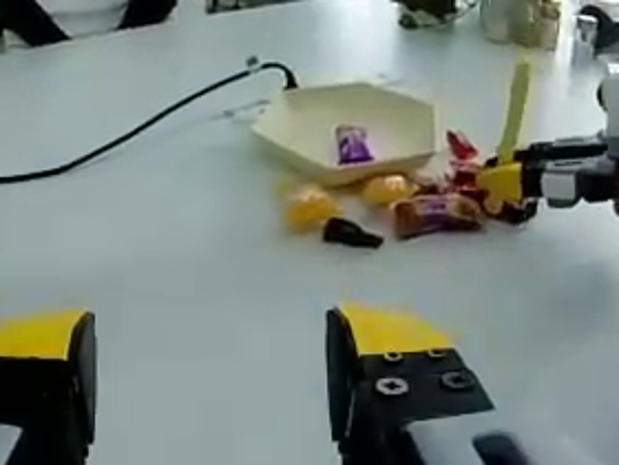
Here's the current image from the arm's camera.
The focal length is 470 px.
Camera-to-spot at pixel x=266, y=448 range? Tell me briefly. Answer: I'd estimate 24.7 cm.
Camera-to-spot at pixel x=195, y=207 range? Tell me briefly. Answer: I'd estimate 42.4 cm.
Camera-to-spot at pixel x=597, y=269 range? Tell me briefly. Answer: I'd estimate 35.4 cm.
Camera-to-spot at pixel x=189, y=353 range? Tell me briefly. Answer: I'd estimate 29.7 cm.
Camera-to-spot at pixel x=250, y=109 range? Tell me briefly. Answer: I'd estimate 59.6 cm.
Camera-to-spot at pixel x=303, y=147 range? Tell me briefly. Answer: I'd estimate 51.2 cm.
